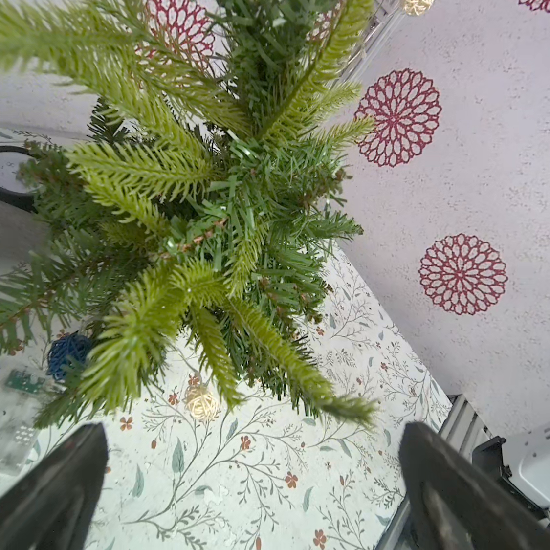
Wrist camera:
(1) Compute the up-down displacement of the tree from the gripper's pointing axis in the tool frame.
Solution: Go 1.4 in up.
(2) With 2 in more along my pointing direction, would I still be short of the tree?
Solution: yep
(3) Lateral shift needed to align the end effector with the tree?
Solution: It comes to 1.4 in left.
